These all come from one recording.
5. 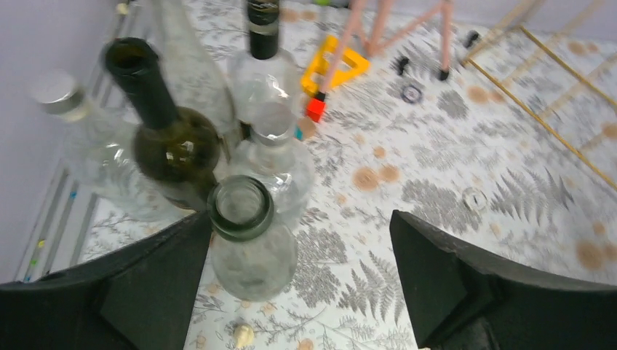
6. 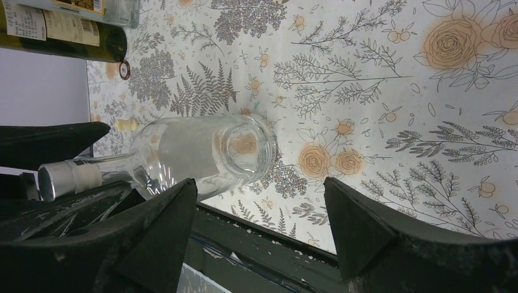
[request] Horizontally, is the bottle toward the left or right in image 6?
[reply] left
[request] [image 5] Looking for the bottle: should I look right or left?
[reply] left
